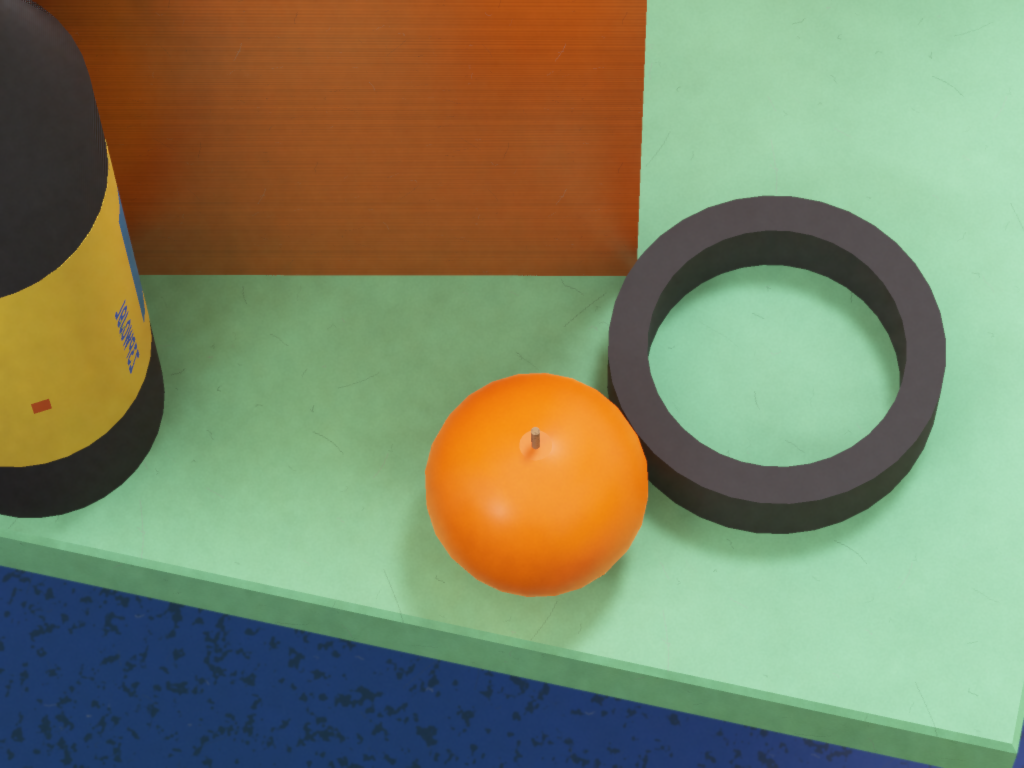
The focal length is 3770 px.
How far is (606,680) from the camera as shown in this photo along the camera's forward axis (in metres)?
1.105

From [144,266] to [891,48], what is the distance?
9.51 inches

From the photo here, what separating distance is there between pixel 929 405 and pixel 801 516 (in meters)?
0.049

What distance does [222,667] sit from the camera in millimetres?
2050

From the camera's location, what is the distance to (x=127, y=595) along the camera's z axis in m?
2.067

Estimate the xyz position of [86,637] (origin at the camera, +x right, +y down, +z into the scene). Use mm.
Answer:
(-233, 139, 2058)

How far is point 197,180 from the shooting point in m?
1.085

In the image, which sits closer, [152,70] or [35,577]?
[152,70]

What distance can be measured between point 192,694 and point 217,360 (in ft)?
3.060

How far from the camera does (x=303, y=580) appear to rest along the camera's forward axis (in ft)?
3.619

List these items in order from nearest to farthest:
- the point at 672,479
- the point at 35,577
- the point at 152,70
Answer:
the point at 152,70, the point at 672,479, the point at 35,577

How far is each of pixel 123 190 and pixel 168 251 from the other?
4.2cm

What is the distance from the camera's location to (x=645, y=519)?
110.9cm

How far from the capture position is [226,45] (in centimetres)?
101.1

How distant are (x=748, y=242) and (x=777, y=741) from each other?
93.6cm

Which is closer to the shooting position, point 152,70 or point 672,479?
point 152,70

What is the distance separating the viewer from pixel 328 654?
6.732 ft

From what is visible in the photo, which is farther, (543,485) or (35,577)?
(35,577)

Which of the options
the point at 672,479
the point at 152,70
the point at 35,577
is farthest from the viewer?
the point at 35,577

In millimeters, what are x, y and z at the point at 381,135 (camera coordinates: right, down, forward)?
(-37, -70, 1058)

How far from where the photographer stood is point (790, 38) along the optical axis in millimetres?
1173

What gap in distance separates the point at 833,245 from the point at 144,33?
231 millimetres

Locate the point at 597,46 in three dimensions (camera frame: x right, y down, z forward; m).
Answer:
(0.023, -0.090, 1.009)
